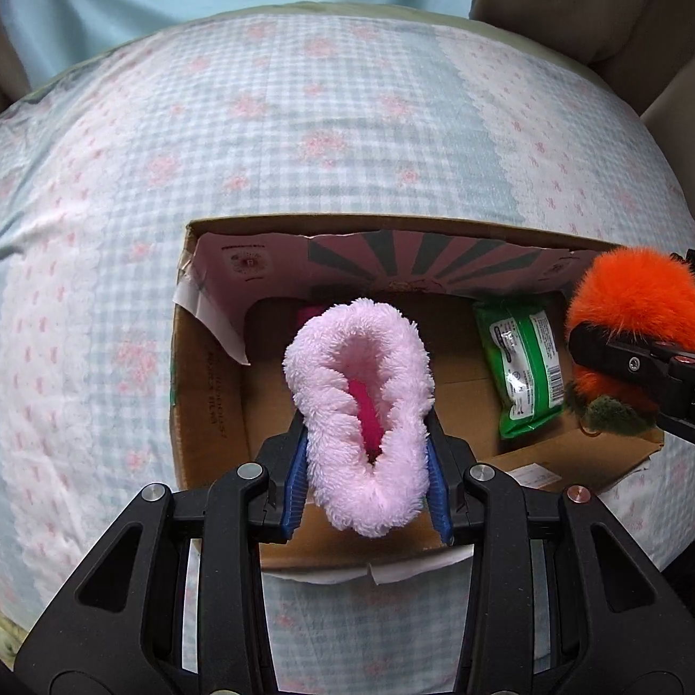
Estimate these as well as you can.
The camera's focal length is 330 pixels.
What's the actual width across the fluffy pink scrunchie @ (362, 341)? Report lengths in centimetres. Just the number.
3.9
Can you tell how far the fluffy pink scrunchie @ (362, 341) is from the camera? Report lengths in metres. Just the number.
0.105
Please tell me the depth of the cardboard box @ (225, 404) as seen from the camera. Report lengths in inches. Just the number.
7.2
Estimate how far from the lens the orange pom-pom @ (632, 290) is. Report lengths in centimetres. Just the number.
9.2
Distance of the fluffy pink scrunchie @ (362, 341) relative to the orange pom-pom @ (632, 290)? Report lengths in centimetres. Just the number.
10.2
